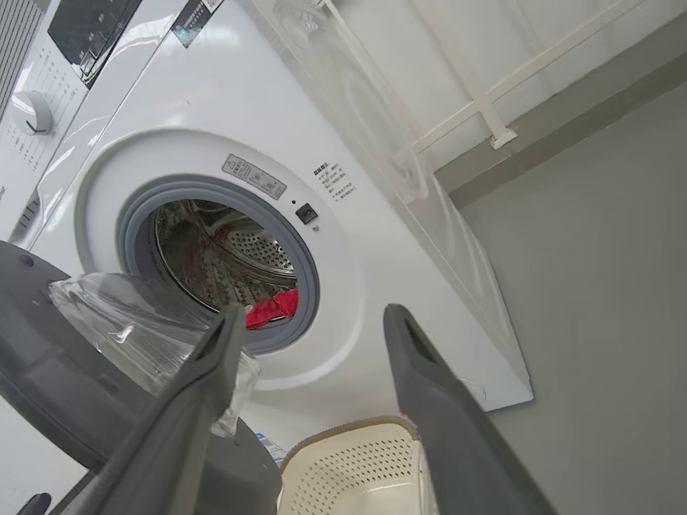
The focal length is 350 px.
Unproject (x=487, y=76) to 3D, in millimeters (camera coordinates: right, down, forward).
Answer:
(462, -585, 1237)

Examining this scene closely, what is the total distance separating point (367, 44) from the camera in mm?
1233

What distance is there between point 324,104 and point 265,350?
0.428m

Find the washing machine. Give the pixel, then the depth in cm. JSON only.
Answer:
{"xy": [275, 142], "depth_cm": 40.7}

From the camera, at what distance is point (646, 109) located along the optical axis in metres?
1.025

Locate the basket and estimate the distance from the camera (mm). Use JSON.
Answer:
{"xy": [361, 465], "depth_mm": 634}

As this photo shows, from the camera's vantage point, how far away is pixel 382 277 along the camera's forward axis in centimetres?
48.2

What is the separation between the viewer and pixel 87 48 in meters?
0.380

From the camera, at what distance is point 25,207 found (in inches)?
19.96

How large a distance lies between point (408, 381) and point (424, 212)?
0.478 meters

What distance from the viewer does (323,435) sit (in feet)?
2.041

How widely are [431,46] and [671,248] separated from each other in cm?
91.0

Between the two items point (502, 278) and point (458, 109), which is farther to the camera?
point (458, 109)

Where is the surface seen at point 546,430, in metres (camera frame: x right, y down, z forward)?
(0.310, 0.266, 0.551)

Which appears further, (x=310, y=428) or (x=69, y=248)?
(x=310, y=428)

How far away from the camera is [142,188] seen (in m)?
0.481

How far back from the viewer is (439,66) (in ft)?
4.059

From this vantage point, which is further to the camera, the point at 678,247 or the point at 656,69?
the point at 656,69

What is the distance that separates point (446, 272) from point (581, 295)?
0.387 meters
